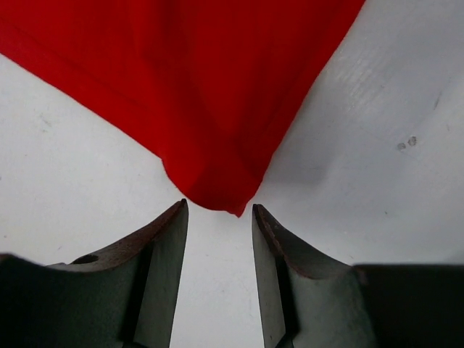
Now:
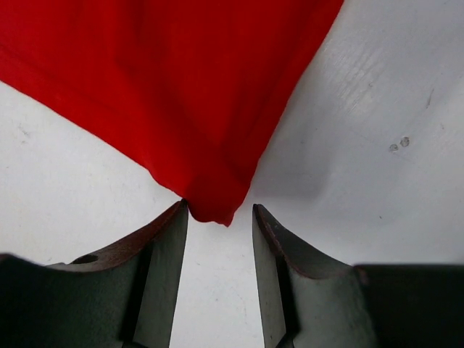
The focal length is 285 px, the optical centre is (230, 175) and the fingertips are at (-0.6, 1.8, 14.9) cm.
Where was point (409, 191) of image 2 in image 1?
[414, 189]
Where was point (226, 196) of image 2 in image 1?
[239, 188]
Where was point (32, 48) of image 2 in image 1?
[61, 41]
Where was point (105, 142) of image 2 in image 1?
[124, 133]
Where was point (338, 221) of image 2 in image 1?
[344, 216]
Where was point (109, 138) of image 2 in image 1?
[128, 130]
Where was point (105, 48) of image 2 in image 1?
[132, 42]
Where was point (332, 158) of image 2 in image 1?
[342, 154]
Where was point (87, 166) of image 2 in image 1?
[104, 156]
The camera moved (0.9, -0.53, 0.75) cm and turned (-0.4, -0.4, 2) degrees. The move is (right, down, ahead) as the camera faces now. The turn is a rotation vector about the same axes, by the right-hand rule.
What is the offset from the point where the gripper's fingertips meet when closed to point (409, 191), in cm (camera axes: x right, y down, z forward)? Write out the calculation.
In image 1: (414, 189)
Lens distortion: small, but the shift is too small to rely on once the turn is undone
Depth by eye ≈ 14.2 cm
Right of the camera = (x - centre x) · depth / focal length = (409 - 230) · 14.2 / 285 = 8.9 cm
Down from the camera = (y - centre y) · depth / focal length = (191 - 175) · 14.2 / 285 = 0.8 cm
Offset = (right, down, depth) - fingertips = (8.9, 0.8, 14.2) - (-0.6, 1.8, 14.9) = (9.5, -1.0, -0.7) cm
Between the fingers? no
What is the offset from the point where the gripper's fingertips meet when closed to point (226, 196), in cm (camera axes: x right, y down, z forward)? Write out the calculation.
In image 1: (239, 188)
Lens distortion: small
Without the rotation = (239, 188) rotated by (0.4, 0.4, -2) degrees = (241, 186)
Shift in x = 241 - 226 = 15 px
Pixels from centre = 241 - 230 = 11 px
Depth = (focal length · move right - pixels from centre · move ahead) / shift = (285 · 0.9 - 11 · 0.75) / 15 = (256.5 - 8.25) / 15 = 248.25 / 15 = 16.6 cm
Right of the camera = (x - centre x) · depth / focal length = (226 - 230) · 16.6 / 285 = -0.2 cm
Down from the camera = (y - centre y) · depth / focal length = (196 - 175) · 16.6 / 285 = 1.2 cm
Offset = (right, down, depth) - fingertips = (-0.2, 1.2, 16.6) - (-0.6, 1.8, 14.9) = (0.4, -0.6, 1.7) cm
Between the fingers? maybe
